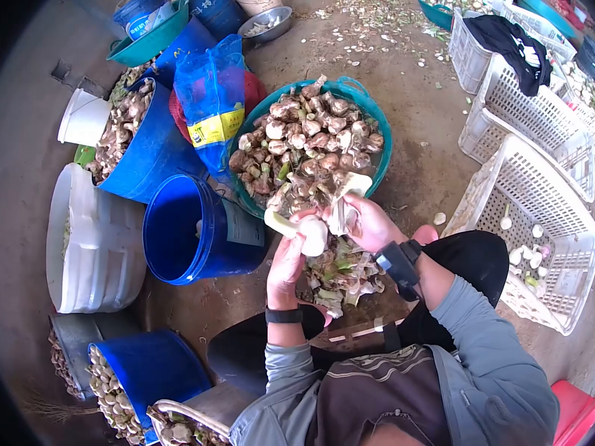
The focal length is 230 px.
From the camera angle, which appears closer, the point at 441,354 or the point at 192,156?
the point at 441,354

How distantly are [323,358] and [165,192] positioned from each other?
69.2cm

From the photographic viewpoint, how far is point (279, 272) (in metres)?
0.37

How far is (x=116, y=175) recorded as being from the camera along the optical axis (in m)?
0.65

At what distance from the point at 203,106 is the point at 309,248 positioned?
0.70 m

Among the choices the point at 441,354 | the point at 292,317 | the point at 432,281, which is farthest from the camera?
the point at 292,317

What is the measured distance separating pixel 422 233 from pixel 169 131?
3.197 ft

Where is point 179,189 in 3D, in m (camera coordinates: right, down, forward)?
(-0.388, -0.111, 0.672)

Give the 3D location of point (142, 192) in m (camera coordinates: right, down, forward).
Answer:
(-0.666, -0.130, 0.805)

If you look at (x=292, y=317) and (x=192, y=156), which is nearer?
(x=292, y=317)

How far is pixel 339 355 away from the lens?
0.53 m

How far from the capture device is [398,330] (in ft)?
1.35

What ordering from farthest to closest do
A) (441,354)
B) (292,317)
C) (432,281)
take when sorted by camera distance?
(292,317), (432,281), (441,354)

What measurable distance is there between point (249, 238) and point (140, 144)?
53.3 centimetres

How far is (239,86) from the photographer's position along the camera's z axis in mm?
733

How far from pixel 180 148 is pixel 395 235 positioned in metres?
0.85

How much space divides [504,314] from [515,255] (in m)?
0.23

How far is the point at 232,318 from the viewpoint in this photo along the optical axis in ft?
2.86

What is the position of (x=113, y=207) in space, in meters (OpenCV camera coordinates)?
(-0.874, -0.075, 0.819)

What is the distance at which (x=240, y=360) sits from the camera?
1.309ft

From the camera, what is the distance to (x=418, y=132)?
75.4cm

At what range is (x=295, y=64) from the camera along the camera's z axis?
1.00m

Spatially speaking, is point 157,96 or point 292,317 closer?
point 292,317
